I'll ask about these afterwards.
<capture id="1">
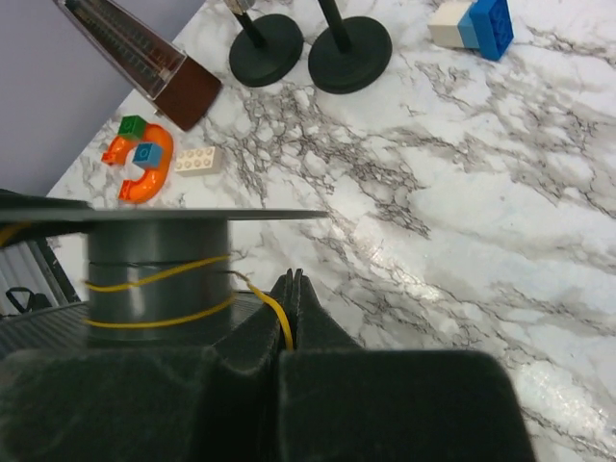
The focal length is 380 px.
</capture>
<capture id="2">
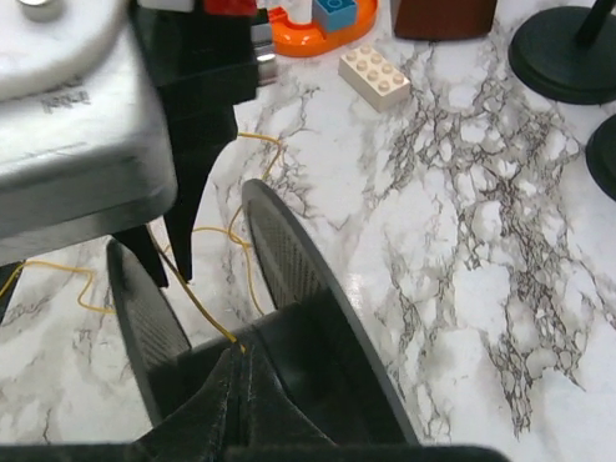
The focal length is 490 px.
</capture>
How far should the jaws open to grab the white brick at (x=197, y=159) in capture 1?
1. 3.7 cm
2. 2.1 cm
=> 1. 3.7 cm
